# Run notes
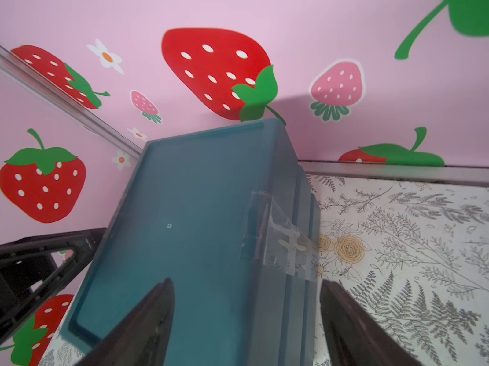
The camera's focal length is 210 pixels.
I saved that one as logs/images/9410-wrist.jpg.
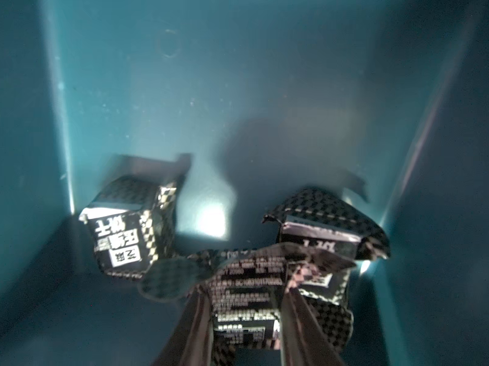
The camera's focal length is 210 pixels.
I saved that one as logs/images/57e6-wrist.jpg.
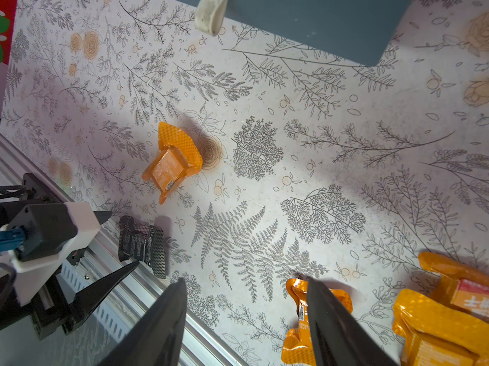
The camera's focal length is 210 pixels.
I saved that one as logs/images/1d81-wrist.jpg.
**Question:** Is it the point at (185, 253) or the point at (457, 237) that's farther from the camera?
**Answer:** Of the point at (185, 253) and the point at (457, 237), the one sitting further away is the point at (185, 253).

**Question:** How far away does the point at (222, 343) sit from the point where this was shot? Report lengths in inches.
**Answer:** Measured from the camera, the point at (222, 343) is 10.0 in away.

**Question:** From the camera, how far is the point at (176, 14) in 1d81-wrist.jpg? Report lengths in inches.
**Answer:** From the lens, the point at (176, 14) in 1d81-wrist.jpg is about 9.9 in away.

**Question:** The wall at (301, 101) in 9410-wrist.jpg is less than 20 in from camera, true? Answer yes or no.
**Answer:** Yes.

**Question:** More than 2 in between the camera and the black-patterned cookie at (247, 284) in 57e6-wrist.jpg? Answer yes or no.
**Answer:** Yes.

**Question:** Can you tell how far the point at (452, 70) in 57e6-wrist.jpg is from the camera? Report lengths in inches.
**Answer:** The point at (452, 70) in 57e6-wrist.jpg lies at roughly 3.7 in from the camera.

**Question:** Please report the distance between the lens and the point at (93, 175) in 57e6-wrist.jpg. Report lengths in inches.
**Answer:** The camera is separated from the point at (93, 175) in 57e6-wrist.jpg by 5.1 in.

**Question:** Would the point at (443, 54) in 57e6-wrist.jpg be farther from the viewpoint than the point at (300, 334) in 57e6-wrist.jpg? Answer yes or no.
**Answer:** Yes.

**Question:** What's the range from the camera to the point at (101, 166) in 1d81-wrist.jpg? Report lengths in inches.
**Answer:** The camera sees the point at (101, 166) in 1d81-wrist.jpg at a depth of 12.7 in.

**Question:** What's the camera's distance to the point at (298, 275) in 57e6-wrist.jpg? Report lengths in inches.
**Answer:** Seen from the camera, the point at (298, 275) in 57e6-wrist.jpg lies at a depth of 3.4 in.

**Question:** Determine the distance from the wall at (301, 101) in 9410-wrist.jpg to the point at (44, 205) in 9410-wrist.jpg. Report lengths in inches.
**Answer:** The distance from the wall at (301, 101) in 9410-wrist.jpg to the point at (44, 205) in 9410-wrist.jpg is 26.6 in.

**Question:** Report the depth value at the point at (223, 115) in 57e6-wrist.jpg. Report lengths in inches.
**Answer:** In camera coordinates, the point at (223, 115) in 57e6-wrist.jpg has a depth of 4.3 in.

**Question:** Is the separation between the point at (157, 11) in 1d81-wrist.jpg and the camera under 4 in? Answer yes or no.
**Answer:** No.

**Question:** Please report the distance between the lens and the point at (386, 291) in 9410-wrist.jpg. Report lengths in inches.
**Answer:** The camera sees the point at (386, 291) in 9410-wrist.jpg at a depth of 10.7 in.

